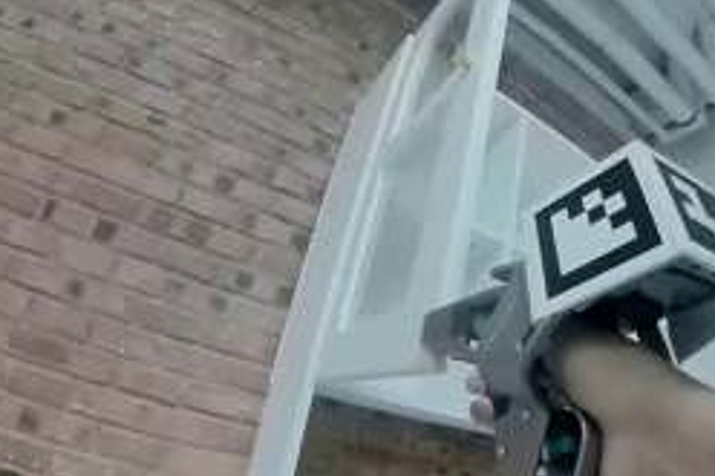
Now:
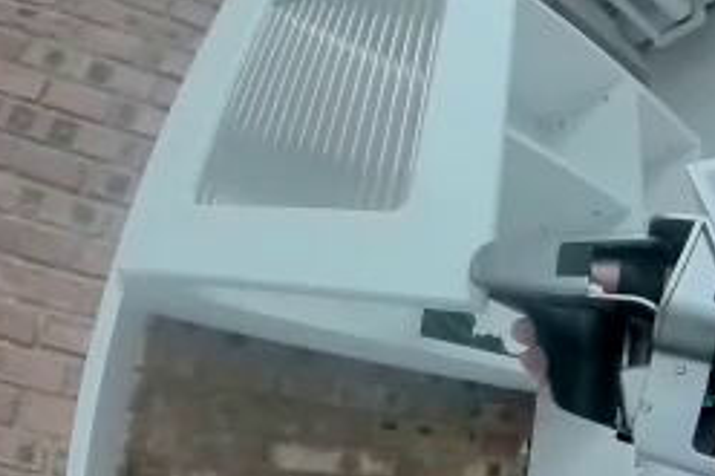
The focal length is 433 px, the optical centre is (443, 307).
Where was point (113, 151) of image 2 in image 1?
[240, 252]
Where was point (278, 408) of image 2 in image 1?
[361, 456]
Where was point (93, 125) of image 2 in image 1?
[222, 229]
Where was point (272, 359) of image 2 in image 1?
[359, 419]
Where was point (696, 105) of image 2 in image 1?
hidden
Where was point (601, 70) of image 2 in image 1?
hidden
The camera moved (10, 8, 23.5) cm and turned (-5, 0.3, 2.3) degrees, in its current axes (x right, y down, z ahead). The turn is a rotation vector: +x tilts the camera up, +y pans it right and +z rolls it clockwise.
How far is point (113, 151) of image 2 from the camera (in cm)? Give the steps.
Same point in image 1: (240, 252)
Lens distortion: too large to triangulate
Depth ~ 56.0 cm
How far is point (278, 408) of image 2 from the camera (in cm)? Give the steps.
Same point in image 1: (361, 456)
Lens distortion: too large to triangulate
Depth ~ 66.2 cm
